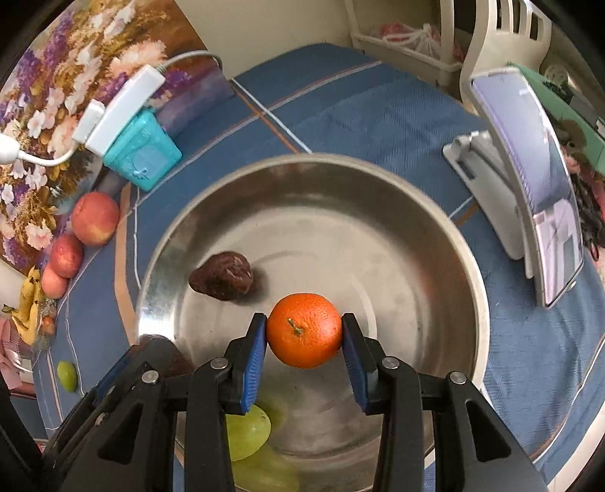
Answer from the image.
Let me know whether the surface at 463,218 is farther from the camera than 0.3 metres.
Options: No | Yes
No
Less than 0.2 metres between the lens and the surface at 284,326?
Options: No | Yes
Yes
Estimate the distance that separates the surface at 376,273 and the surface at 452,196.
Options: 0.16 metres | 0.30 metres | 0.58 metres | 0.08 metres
0.08 metres
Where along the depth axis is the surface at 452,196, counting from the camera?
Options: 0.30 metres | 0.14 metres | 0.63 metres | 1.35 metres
0.14 metres
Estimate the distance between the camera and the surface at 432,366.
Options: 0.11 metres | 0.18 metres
0.11 metres
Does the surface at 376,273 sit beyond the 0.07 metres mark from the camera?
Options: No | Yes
Yes
